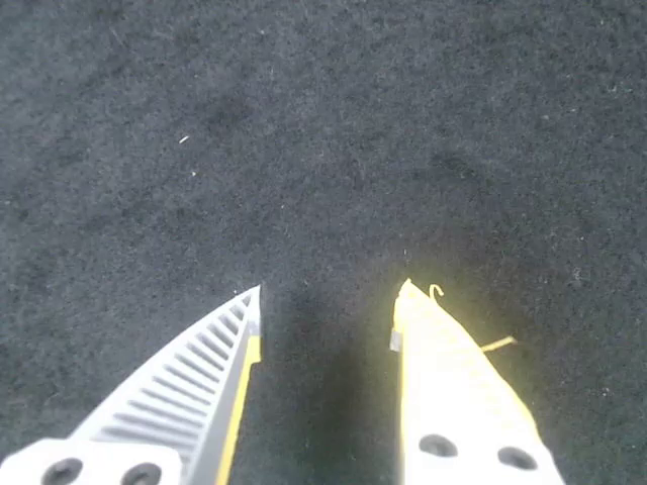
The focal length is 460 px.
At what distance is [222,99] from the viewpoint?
0.138 m

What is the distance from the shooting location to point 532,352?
154 millimetres

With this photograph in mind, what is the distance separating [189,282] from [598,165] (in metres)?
0.139

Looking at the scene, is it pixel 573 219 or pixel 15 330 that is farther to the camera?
pixel 573 219

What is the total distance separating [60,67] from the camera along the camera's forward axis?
5.16 inches

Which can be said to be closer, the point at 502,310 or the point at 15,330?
the point at 15,330

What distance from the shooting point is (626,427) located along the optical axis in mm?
162

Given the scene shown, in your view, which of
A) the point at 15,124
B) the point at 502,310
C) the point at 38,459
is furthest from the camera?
the point at 502,310

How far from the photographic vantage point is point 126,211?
0.442ft

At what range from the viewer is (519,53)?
14.9 centimetres

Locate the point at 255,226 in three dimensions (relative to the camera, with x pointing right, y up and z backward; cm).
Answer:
(-1.7, 0.3, -14.0)

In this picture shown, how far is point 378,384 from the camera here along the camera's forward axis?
0.147 meters

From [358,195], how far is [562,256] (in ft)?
0.238

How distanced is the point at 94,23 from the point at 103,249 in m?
0.065

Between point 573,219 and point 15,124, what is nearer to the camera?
point 15,124

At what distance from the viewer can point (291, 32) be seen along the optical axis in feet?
0.458

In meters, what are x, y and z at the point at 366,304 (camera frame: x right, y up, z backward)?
(0.017, -0.022, -0.145)

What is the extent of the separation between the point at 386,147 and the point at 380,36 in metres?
0.034

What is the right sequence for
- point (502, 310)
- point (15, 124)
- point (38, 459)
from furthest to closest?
point (502, 310), point (15, 124), point (38, 459)

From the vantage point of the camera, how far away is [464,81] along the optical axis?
0.146 metres

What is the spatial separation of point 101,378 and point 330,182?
0.293 feet

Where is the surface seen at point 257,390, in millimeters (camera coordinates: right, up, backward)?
(-17, -48, -142)

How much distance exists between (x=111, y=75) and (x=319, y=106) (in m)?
0.061
